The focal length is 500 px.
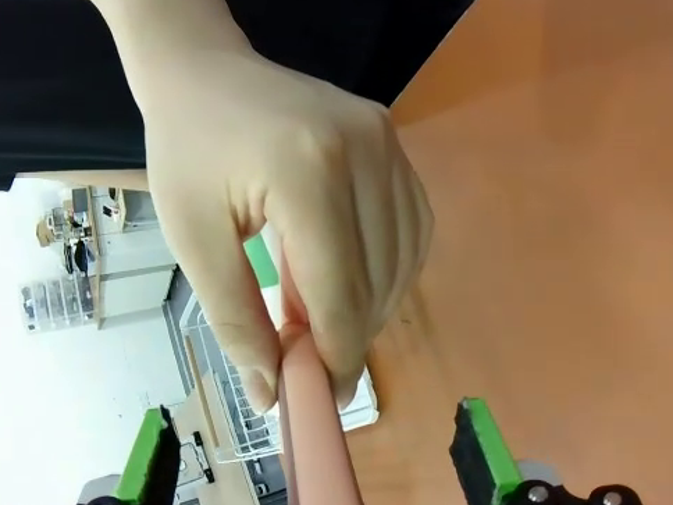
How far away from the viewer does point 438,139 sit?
0.519 m

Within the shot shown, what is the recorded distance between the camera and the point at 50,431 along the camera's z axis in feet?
14.359

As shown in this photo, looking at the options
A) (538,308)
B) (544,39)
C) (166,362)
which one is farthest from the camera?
(166,362)

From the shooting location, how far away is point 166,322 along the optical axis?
5.459 metres

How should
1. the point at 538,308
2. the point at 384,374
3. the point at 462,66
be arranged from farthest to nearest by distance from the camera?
the point at 384,374
the point at 462,66
the point at 538,308

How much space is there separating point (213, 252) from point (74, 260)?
15.215 ft

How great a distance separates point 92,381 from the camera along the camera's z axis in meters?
4.794

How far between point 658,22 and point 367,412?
585 mm

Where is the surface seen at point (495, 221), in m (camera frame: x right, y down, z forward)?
(0.152, -0.031, 0.465)

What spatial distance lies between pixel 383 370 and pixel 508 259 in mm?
266

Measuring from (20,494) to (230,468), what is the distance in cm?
381.5

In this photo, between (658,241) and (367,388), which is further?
(367,388)

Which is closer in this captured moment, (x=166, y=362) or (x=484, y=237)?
(x=484, y=237)

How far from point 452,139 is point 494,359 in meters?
0.227

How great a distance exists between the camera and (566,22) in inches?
14.30

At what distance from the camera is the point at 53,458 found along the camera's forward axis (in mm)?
4288

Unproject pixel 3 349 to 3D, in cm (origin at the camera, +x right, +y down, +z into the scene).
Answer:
(-350.3, 96.2, 441.9)

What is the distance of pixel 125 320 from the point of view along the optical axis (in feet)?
17.133

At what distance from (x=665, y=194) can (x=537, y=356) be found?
192mm

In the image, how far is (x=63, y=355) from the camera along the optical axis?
4.734 m

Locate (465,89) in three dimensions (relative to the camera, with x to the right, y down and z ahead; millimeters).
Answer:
(128, -163, 474)

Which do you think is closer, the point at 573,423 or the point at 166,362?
the point at 573,423

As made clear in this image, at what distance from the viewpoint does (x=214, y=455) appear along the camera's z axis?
6.558ft
